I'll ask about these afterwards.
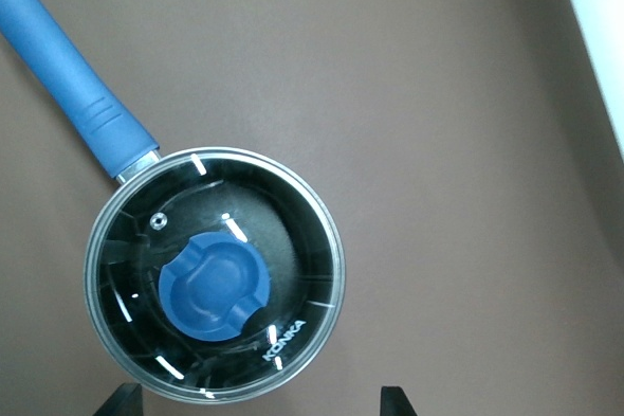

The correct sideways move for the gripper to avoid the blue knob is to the right.
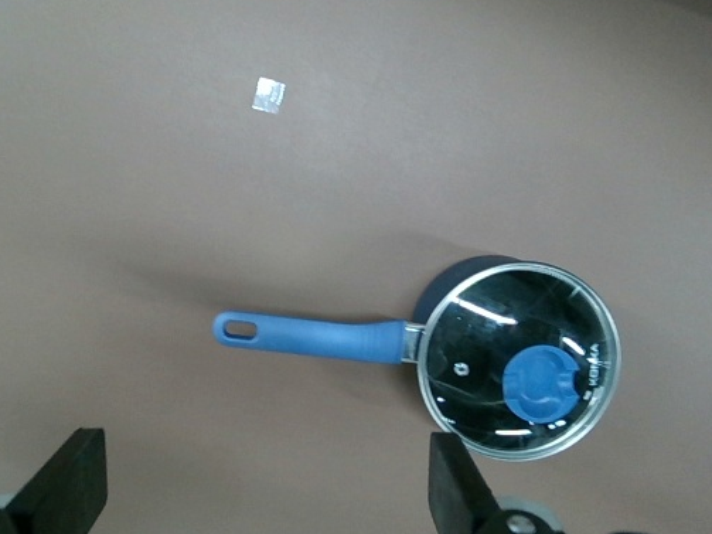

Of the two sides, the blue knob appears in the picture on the right.
